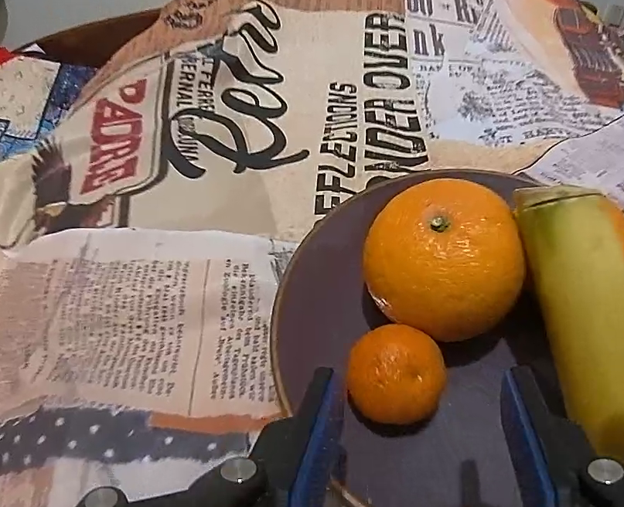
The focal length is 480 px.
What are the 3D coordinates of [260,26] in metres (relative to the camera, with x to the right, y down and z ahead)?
(-0.058, -0.216, 0.422)

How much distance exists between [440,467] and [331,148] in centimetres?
20.0

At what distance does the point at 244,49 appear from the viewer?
1.308ft

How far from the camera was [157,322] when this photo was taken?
0.208 m

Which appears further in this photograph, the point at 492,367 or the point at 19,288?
the point at 19,288

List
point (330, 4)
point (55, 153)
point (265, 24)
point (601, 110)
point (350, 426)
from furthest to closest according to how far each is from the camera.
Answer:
point (330, 4), point (265, 24), point (601, 110), point (55, 153), point (350, 426)

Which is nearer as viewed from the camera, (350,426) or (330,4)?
(350,426)

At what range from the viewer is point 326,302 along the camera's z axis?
0.204 m

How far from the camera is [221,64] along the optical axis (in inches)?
15.01

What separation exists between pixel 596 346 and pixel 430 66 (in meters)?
0.349

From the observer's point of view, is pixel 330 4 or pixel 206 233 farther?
pixel 330 4

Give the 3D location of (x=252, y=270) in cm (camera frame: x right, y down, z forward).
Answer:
(-2.8, 0.8, 22.2)

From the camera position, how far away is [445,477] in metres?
0.158

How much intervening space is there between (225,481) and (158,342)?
0.134m

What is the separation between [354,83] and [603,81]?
24.2 cm

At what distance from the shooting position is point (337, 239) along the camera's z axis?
0.222 meters

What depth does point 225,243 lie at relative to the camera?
230 millimetres

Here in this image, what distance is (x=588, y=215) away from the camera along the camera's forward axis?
14.8 centimetres

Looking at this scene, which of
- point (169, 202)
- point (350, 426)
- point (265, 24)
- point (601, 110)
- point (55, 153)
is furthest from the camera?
point (265, 24)

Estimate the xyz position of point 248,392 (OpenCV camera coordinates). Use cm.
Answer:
(-2.7, 5.5, 18.6)

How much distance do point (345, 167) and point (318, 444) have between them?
0.215 meters

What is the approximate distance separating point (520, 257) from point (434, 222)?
1.41 inches

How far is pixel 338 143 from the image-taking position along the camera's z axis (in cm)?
30.0
